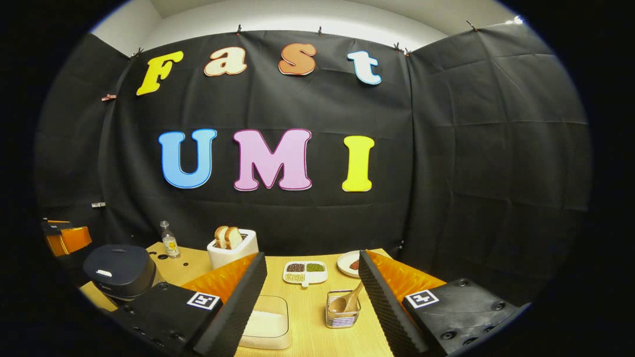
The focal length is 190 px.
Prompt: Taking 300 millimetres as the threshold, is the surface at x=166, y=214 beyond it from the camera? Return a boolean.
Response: True

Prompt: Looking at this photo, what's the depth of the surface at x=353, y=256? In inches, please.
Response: 29.2 inches.

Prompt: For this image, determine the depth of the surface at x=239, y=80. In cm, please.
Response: 77.1 centimetres.

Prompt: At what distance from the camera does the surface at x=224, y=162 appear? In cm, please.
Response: 78.6 centimetres.

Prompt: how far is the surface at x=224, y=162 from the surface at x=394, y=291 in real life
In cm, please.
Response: 85.8 centimetres.

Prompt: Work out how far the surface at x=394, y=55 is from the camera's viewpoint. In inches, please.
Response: 41.0 inches.

